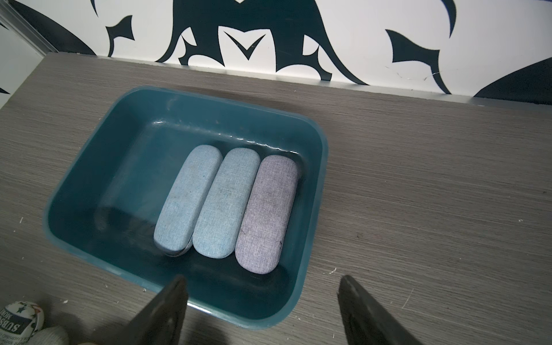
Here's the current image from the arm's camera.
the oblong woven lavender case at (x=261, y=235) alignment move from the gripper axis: Left: 1 centimeter and down: 9 centimeters.
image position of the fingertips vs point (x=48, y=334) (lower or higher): Higher.
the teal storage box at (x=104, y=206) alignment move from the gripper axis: Move the gripper 26 centimeters left and 10 centimeters down.
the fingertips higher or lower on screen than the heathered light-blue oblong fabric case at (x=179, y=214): Lower.
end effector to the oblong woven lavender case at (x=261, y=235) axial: 13 centimeters.
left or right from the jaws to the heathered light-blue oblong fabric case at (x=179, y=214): Left.
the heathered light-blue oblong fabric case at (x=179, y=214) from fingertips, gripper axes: Left: 12 centimeters, down: 8 centimeters and forward: 15 centimeters.
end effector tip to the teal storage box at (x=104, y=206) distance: 34 centimeters.
